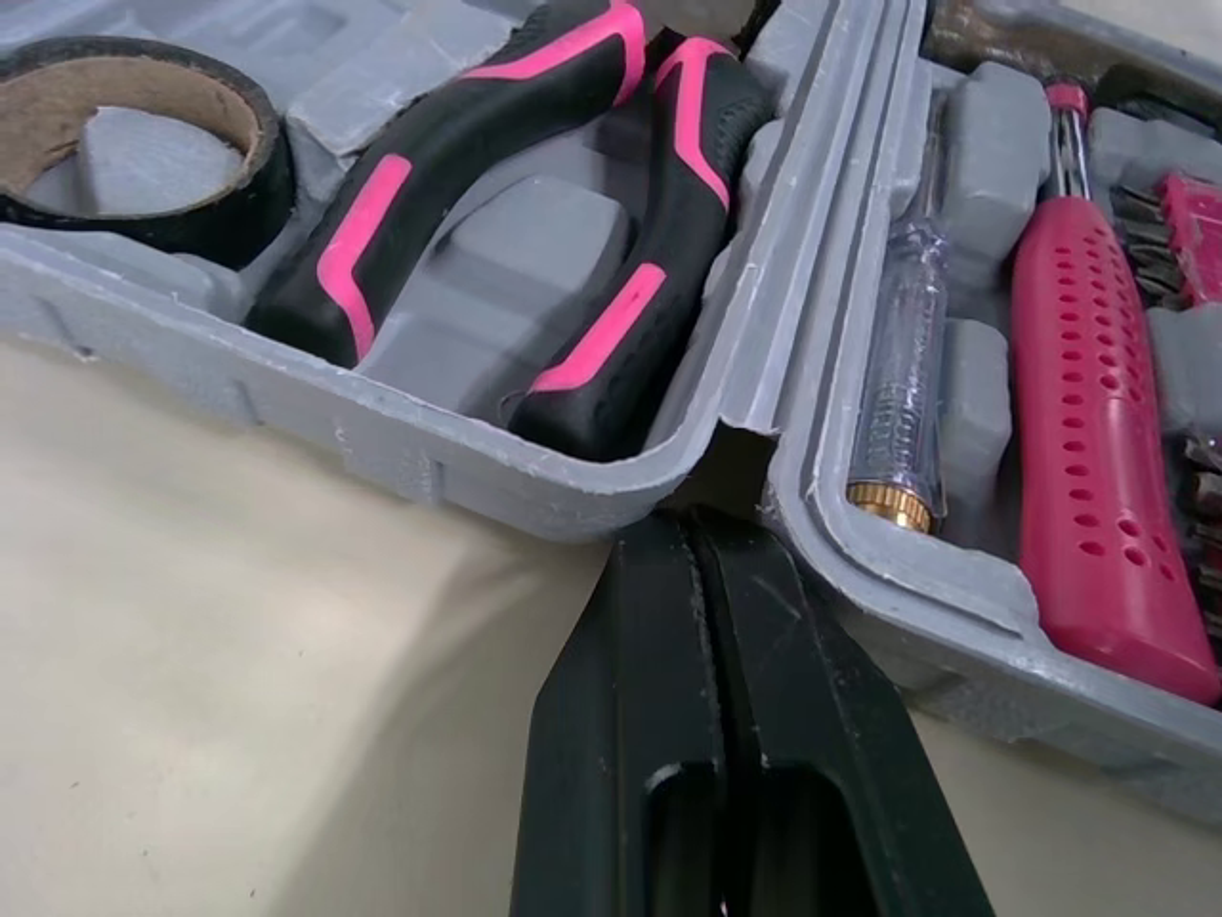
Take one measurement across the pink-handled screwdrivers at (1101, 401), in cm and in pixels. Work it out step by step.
Real span ≈ 2.1 cm
Opposite edges: (1017, 419), (1155, 390)
Span in pixels = √((1155 - 1017)² + (419 - 390)²) = 141 px
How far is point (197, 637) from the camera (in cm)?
8.4
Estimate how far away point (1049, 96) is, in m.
0.171
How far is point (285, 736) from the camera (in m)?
0.081
